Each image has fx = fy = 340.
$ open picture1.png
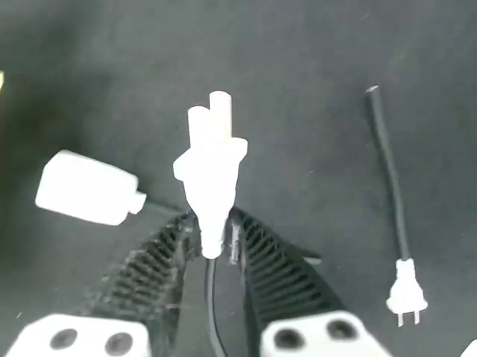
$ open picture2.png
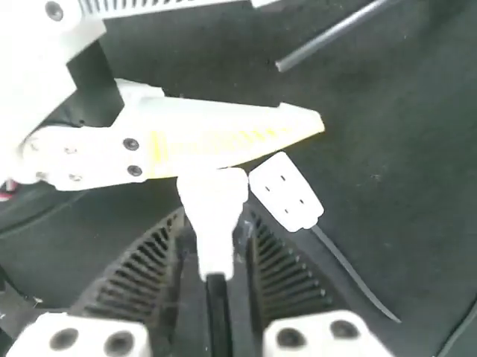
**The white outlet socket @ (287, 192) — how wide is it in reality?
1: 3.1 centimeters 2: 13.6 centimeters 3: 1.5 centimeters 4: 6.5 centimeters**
1: 3.1 centimeters

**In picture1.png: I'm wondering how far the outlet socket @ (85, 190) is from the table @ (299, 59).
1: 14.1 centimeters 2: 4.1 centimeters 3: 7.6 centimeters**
1: 14.1 centimeters

